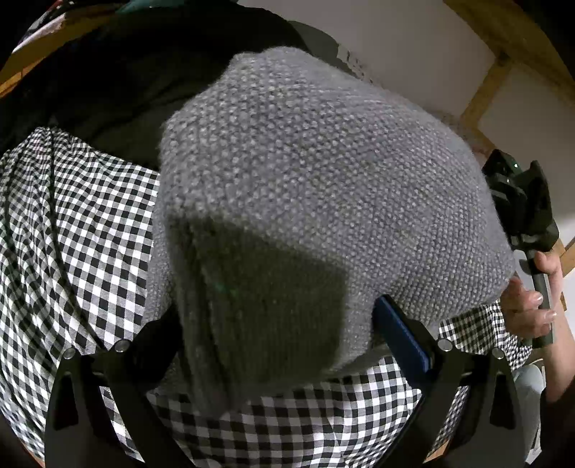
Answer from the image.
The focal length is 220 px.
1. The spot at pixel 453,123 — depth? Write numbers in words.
Seventy-six centimetres.
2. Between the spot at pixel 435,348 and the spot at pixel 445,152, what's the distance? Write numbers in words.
Eight centimetres.
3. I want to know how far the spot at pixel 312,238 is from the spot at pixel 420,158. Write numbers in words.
Six centimetres.
